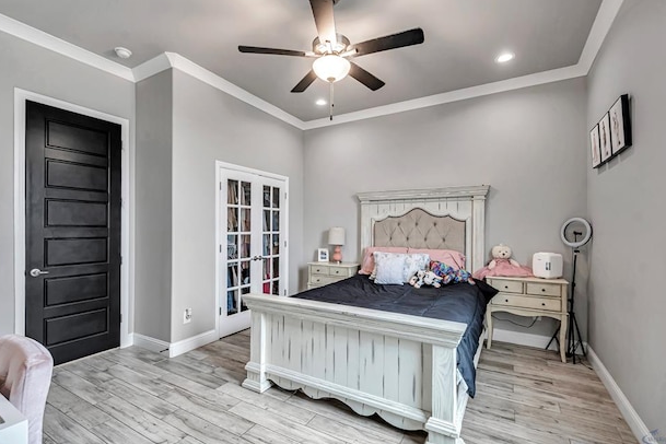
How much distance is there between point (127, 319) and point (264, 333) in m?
1.90

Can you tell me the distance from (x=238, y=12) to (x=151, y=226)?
7.22 ft

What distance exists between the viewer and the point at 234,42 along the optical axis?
2919 mm

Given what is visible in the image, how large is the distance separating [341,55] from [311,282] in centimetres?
301

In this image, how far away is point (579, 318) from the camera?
3.27m

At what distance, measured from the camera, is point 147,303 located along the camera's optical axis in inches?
133

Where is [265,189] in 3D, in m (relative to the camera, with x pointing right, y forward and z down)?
(-0.92, 4.38, -0.44)

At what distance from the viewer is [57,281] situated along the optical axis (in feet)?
9.52

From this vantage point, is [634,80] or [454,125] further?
[454,125]

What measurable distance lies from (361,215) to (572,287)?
2.49m

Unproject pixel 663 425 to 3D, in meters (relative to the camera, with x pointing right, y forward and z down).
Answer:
(1.70, 1.65, 1.05)

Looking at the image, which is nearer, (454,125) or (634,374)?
(634,374)

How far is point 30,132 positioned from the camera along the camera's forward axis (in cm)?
274

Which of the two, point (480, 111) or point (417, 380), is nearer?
point (417, 380)

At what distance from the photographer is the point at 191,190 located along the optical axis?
133 inches

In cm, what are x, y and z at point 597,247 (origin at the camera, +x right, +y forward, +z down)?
(236, 286, 23)

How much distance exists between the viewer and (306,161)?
5112 millimetres

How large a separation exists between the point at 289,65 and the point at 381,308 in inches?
101

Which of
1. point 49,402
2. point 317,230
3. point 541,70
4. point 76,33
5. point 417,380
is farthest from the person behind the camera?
point 317,230

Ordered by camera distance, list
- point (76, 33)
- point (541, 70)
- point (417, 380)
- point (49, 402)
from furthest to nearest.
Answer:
point (541, 70) > point (76, 33) > point (49, 402) > point (417, 380)

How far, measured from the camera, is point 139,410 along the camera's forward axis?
223 centimetres

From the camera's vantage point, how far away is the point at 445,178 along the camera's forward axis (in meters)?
3.99

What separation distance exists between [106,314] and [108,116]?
6.60ft
